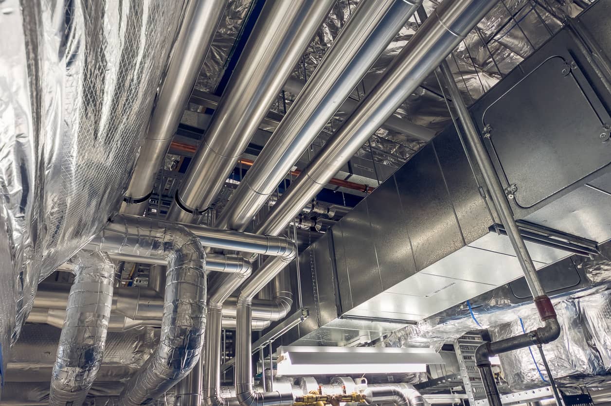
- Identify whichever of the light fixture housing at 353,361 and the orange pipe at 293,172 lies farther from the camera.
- The orange pipe
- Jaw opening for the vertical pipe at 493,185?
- 7 centimeters
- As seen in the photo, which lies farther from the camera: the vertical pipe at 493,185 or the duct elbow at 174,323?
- The duct elbow
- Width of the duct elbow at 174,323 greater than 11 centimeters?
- Yes
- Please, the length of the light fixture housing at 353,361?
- 121 centimeters
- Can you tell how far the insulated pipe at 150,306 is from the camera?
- 365 centimeters
